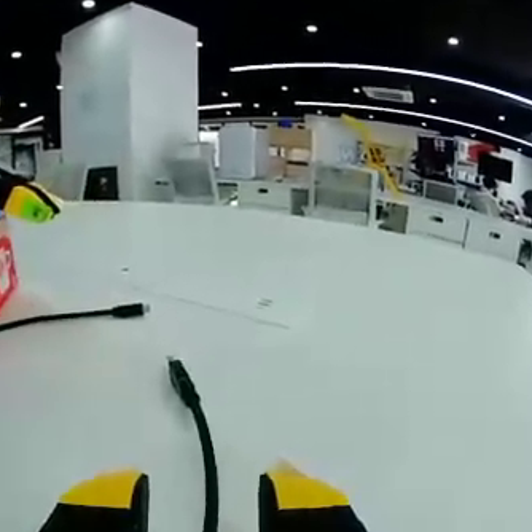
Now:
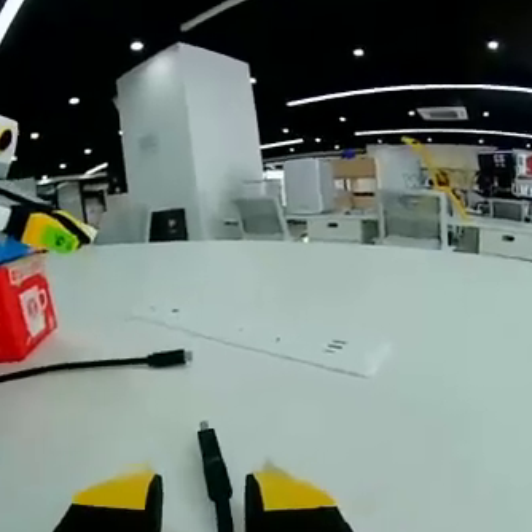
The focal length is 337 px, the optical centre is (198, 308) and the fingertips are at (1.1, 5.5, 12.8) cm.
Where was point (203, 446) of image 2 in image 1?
[172, 371]
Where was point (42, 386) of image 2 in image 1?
[18, 339]
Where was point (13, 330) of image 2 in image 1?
out of view
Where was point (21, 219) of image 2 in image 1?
[4, 190]
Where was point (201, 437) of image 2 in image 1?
[171, 365]
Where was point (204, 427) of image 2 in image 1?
[172, 359]
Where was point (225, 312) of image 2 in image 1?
[170, 272]
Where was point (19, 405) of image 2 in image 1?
out of view
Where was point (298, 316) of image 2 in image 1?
[234, 277]
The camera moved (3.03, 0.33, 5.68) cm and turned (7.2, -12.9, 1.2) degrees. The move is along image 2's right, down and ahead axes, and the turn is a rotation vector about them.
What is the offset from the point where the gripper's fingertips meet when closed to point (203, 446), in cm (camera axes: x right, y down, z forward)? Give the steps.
In image 1: (172, 371)
Lens distortion: small
Corrected for the turn = (172, 371) rotated by (-7.2, 12.9, -1.2) degrees = (251, 417)
Disparity in x = 251 - 203 = 48 px
Pixels from centre = 251 - 198 = 53 px
Depth = (focal length · move right - pixels from centre · move ahead) / disparity = (337 · 3.03 - 53 · 5.68) / 48 = (1021.11 - 301.04) / 48 = 720.07 / 48 = 15.0 cm
Right of the camera ≈ 0.2 cm
Down from the camera ≈ 6.6 cm
Offset = (right, down, depth) - fingertips = (0.2, 6.6, 15.0) - (1.1, 5.5, 12.8) = (-0.9, 1.1, 2.2) cm
Between the fingers? no
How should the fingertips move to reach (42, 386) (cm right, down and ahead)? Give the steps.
In image 1: (18, 339)
Lens distortion: noticeable, but triangulation still works here
Corrected for the turn = (18, 339) rotated by (-7.2, 12.9, -1.2) degrees = (105, 381)
Disparity in x = 105 - 42 = 63 px
Pixels from centre = 105 - 198 = -93 px
Depth = (focal length · move right - pixels from centre · move ahead) / disparity = (337 · 3.03 - (-93) · 5.68) / 63 = (1021.11 - (-528.24)) / 63 = 1549.35 / 63 = 24.6 cm
Right of the camera ≈ -12.6 cm
Down from the camera ≈ 6.3 cm
Offset = (right, down, depth) - fingertips = (-12.6, 6.3, 24.6) - (1.1, 5.5, 12.8) = (-13.7, 0.8, 11.8) cm
Between the fingers? no
